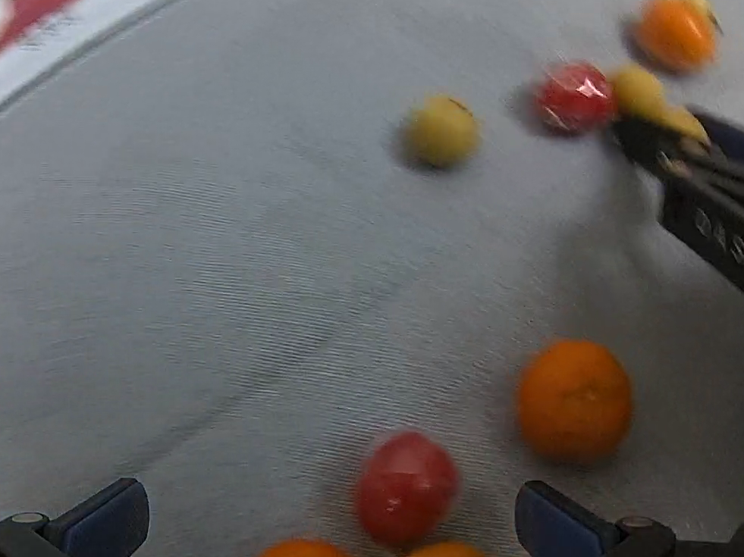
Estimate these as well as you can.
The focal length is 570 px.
The real-world width of the red fruit at (408, 484) is close to 31mm.
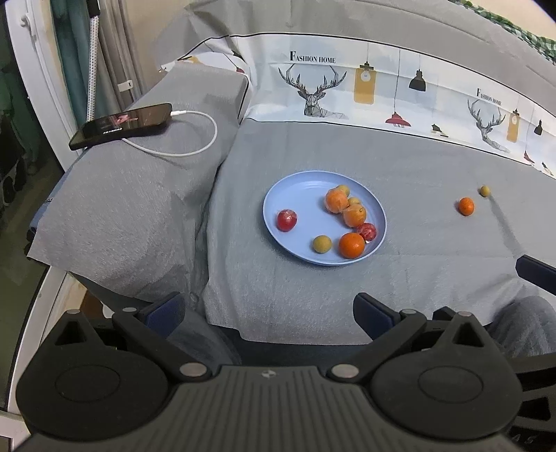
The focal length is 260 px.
The real-world width of the blue plate is close to 197mm.
